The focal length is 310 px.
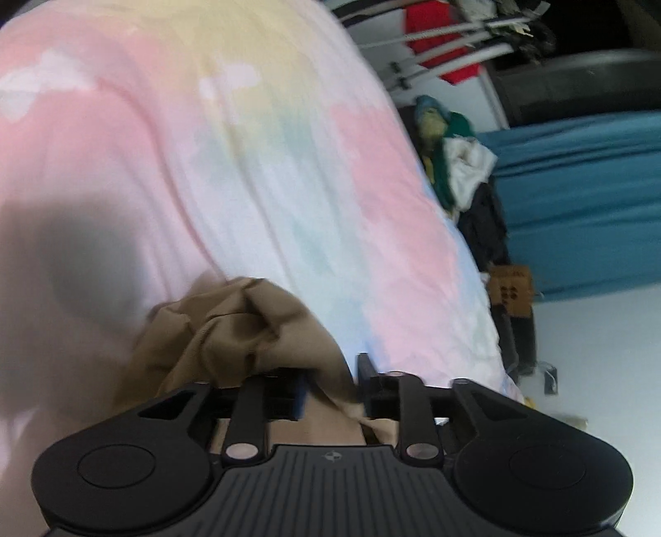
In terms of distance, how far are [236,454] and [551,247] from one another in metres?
2.154

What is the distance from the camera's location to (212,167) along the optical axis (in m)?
0.194

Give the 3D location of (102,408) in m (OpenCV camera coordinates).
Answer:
(-0.117, 0.062, 0.116)

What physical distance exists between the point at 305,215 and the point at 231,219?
8.0 cm

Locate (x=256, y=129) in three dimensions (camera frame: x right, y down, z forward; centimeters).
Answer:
(-6.5, -13.1, 23.3)

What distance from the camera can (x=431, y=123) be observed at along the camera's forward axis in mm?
1229

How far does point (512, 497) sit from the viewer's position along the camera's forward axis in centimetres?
4.2

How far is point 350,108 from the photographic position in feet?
1.175

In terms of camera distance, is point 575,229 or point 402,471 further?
point 575,229

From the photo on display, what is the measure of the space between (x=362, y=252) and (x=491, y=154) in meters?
1.310

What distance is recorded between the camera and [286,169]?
256 millimetres

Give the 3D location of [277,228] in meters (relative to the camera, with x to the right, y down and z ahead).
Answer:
(-0.043, -0.044, 0.236)

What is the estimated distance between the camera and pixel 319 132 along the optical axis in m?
0.302

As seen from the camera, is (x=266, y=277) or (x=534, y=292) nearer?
(x=266, y=277)

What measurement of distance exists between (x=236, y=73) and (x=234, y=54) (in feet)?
0.084

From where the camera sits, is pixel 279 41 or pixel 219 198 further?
pixel 279 41

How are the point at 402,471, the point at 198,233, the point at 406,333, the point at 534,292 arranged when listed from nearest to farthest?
1. the point at 402,471
2. the point at 198,233
3. the point at 406,333
4. the point at 534,292

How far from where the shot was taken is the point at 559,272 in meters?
1.740

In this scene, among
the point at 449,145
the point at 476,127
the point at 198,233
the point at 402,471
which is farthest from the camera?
the point at 476,127

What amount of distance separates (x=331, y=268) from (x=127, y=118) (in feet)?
0.695

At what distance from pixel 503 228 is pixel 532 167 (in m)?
0.481

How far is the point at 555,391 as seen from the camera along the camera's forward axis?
1459 mm

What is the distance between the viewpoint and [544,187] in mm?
1422
